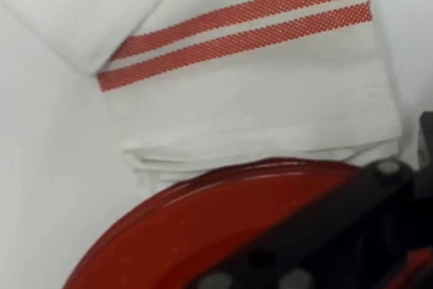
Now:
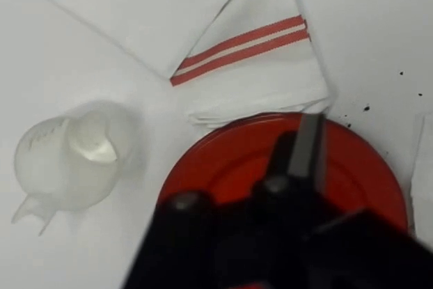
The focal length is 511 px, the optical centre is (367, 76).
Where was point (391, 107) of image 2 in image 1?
out of view
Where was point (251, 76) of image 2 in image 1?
[256, 86]
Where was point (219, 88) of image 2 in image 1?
[191, 104]
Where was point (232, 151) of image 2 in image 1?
[202, 232]
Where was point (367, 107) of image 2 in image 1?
out of view
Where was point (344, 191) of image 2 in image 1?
out of view
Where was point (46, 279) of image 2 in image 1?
out of view
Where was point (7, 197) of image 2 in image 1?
out of view
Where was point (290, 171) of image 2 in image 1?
on the gripper
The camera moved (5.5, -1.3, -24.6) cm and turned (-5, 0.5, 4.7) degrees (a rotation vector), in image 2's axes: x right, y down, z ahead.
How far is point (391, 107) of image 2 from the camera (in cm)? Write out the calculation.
Match in image 1: out of view, so can't triangulate
Depth ~ 53.6 cm
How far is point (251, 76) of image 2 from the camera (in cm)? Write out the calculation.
Match in image 1: (256, 86)
Lens distortion: small
Without the rotation = (256, 86) rotated by (5, -0.5, -4.7) degrees = (251, 51)
Shift in y = 51 - 76 = -25 px
Pixels from centre = 51 - 76 = -25 px
Depth = (focal length * move down - pixels from centre * move ahead) / shift = (511 * (-1.3) - (-25) * (-24.6)) / (-25) = (-664.3 - 615) / (-25) = -1279.3 / (-25) = 51.2 cm
